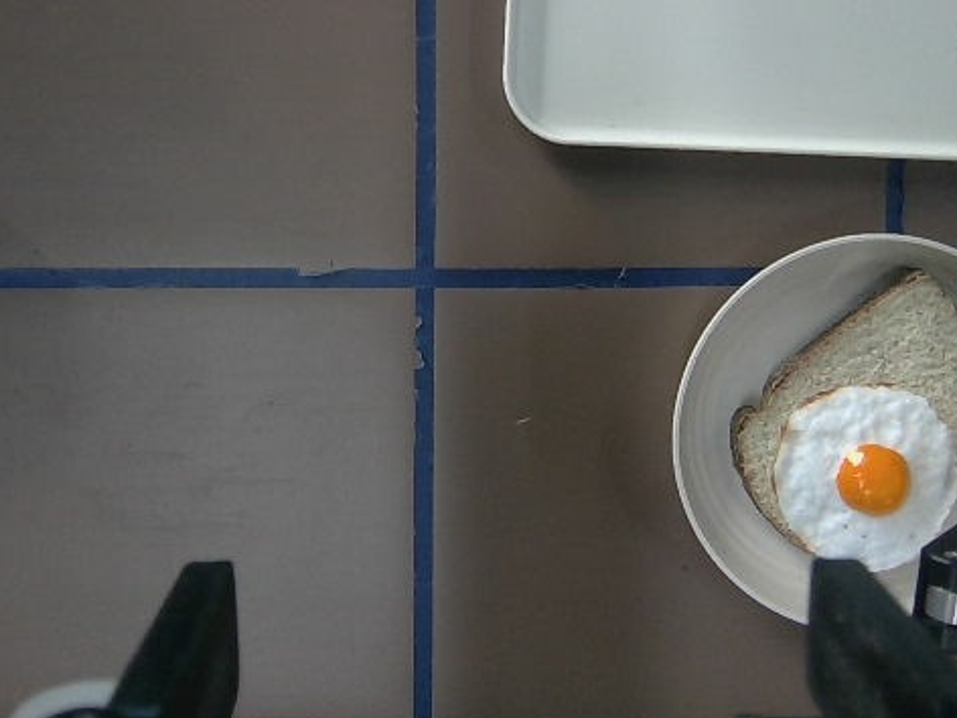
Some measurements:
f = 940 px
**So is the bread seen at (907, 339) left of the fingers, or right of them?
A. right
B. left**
A

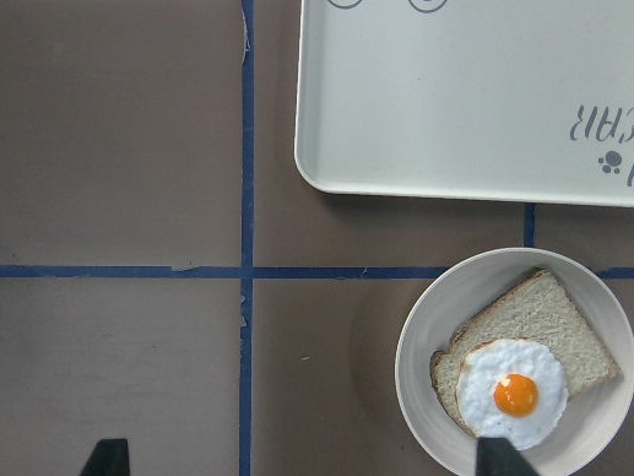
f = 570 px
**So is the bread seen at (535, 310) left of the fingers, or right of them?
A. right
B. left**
A

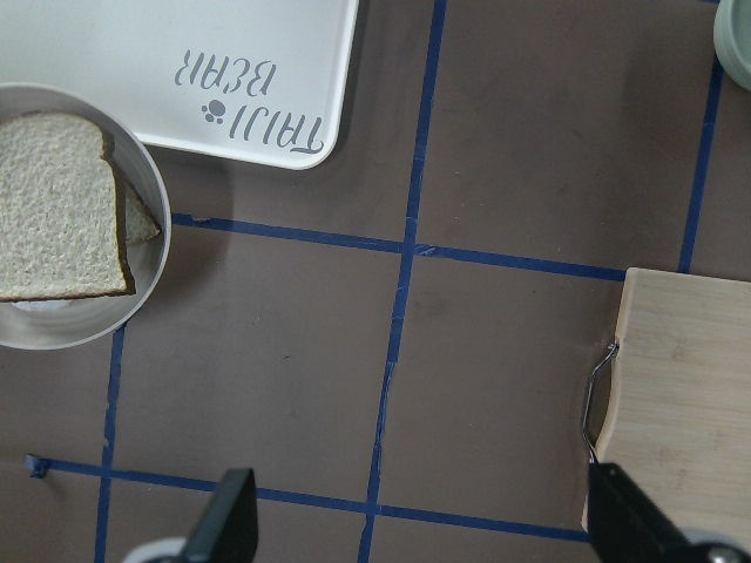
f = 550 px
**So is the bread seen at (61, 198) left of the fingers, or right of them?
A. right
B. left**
B

